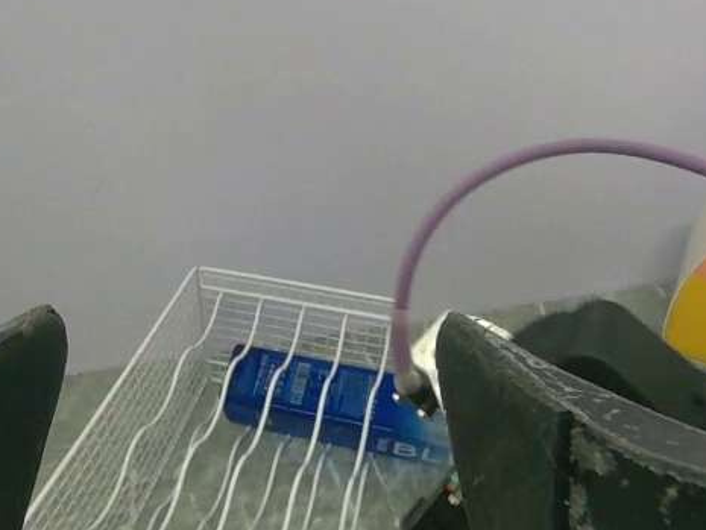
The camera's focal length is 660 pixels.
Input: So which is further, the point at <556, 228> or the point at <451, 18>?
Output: The point at <556, 228>
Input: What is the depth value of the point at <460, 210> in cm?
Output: Around 73 cm
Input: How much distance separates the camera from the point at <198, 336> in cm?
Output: Around 64 cm
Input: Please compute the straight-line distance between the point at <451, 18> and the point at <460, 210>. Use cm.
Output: Around 21 cm
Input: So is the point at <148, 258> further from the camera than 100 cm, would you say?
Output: Nope
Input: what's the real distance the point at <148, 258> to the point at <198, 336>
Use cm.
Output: Around 10 cm
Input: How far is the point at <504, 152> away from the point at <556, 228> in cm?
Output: Around 13 cm
